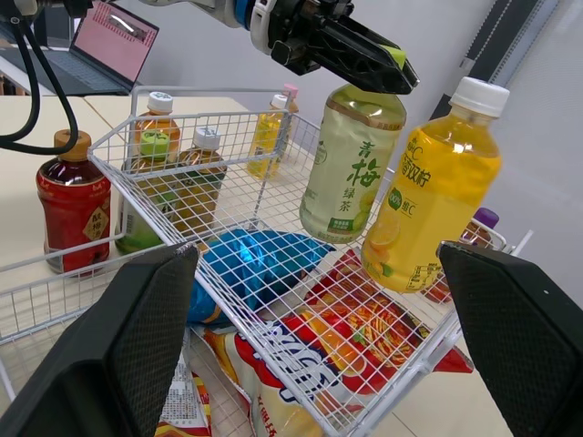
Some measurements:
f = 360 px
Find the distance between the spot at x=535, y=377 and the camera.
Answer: 6.5 centimetres
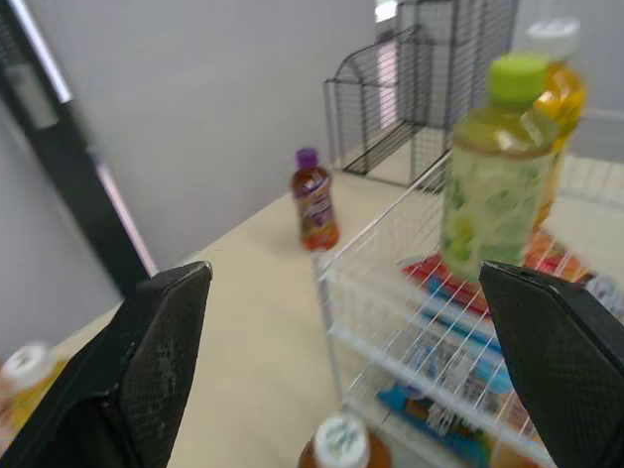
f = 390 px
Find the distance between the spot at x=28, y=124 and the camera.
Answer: 51.8 centimetres
